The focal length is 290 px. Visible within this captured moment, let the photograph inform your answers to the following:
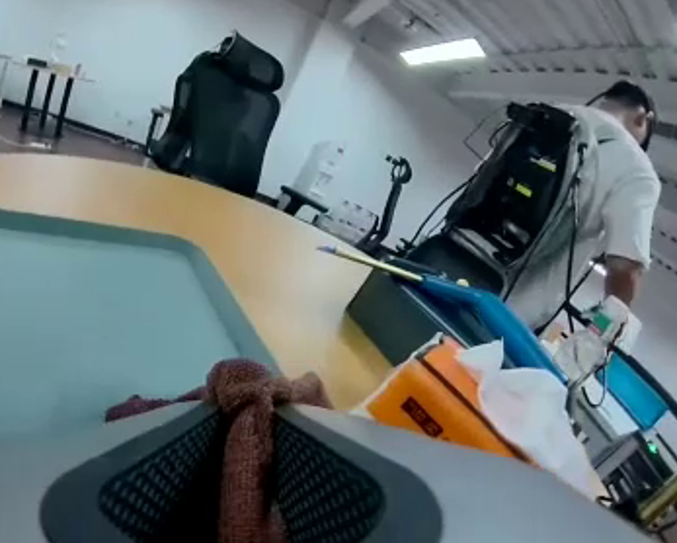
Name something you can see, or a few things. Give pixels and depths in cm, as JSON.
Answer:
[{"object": "tray", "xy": [24, 319], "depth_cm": 10.5}, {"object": "cloth", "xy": [246, 436], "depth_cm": 9.2}]

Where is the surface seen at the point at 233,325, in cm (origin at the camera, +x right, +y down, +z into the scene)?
(-7.8, 4.1, 21.0)

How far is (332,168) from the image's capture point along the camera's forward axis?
4.194 metres

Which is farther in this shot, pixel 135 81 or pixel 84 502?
pixel 135 81

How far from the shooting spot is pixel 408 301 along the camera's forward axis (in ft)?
1.007

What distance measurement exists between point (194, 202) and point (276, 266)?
0.176m

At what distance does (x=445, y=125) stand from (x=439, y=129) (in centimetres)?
12.9

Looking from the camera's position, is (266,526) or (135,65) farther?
(135,65)

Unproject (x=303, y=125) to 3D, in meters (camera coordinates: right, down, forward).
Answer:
(-0.404, -1.976, 3.753)

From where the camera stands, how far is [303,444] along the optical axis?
0.267ft

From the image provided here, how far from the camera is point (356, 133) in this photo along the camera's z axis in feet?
13.452

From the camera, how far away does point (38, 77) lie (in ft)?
5.760

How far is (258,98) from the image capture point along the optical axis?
1131 millimetres

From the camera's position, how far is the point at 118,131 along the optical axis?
2.838m

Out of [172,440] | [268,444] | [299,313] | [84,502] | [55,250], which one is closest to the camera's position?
[84,502]

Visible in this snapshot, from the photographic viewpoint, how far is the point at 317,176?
4.154m

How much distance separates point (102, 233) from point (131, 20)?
4.247 m
